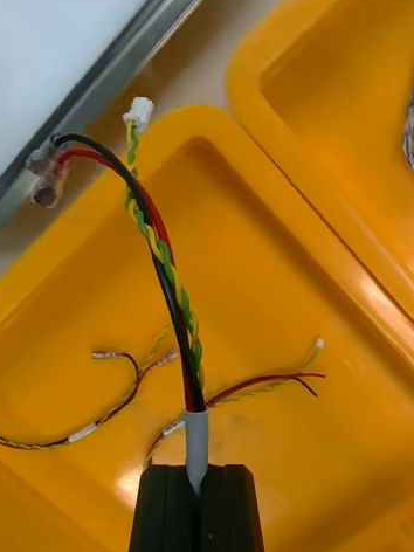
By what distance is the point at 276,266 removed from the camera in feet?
0.98

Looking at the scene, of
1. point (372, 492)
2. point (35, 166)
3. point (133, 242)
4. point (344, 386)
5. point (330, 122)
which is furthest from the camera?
point (372, 492)

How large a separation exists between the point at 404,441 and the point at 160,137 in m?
0.28

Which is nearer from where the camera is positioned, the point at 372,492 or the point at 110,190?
the point at 110,190

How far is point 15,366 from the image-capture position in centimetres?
32.0

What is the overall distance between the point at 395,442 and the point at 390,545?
0.08 m

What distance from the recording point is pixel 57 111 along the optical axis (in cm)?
26.7

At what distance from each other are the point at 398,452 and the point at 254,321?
0.15 m

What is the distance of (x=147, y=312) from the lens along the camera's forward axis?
308 millimetres

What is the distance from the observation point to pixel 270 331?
31.3 cm

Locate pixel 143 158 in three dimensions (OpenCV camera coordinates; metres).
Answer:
(-0.030, -0.056, 0.215)

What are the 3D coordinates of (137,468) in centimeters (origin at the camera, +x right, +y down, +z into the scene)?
(-5.2, 14.2, 34.7)

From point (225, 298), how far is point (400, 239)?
118 millimetres

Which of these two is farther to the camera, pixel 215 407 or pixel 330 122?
pixel 215 407

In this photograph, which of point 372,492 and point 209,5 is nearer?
point 209,5

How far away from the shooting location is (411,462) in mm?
349

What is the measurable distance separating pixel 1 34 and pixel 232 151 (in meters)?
0.16

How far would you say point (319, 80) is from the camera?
26.5cm

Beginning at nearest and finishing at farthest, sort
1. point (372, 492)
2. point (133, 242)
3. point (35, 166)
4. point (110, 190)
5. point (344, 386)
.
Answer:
point (110, 190), point (35, 166), point (133, 242), point (344, 386), point (372, 492)

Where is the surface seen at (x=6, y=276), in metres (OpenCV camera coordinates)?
(-0.103, 0.000, 0.235)

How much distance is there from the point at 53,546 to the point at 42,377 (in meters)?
0.13

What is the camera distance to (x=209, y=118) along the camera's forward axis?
0.690 feet

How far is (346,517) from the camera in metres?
0.36
